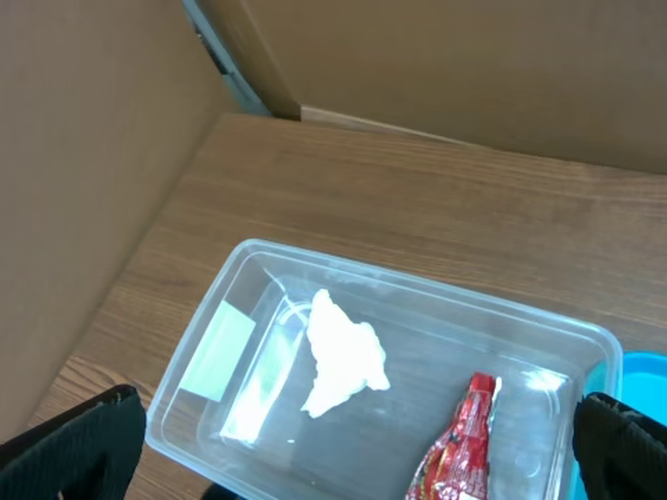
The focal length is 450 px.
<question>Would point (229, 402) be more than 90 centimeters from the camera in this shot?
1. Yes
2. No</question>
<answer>2</answer>
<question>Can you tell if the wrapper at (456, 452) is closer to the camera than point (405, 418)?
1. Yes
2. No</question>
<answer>1</answer>
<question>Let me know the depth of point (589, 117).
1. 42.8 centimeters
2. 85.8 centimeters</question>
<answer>1</answer>
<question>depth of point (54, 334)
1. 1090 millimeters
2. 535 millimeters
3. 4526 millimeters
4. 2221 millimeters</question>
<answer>2</answer>
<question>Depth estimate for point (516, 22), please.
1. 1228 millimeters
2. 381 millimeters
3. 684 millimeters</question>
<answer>2</answer>
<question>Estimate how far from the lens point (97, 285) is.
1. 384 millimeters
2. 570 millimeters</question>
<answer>2</answer>
